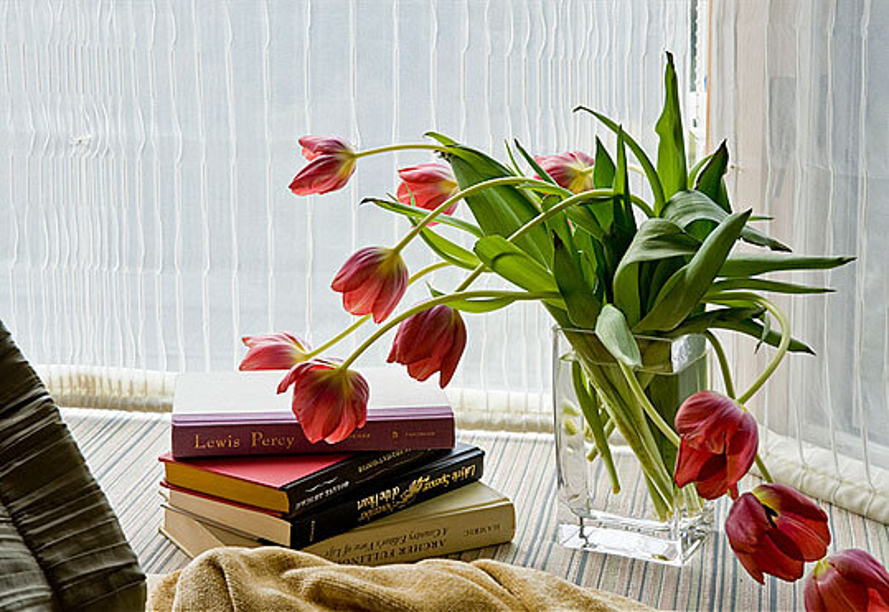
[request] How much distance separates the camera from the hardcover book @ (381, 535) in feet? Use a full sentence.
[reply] The camera sees the hardcover book @ (381, 535) at a depth of 4.8 feet.
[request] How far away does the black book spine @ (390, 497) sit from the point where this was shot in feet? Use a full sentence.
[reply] Measured from the camera, the black book spine @ (390, 497) is 4.8 feet away.
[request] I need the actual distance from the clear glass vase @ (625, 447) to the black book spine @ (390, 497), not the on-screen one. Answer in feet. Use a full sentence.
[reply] The straight-line distance between the clear glass vase @ (625, 447) and the black book spine @ (390, 497) is 0.7 feet.
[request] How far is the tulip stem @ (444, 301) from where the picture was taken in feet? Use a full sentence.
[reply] The tulip stem @ (444, 301) appears at a camera distance of 4.2 feet.
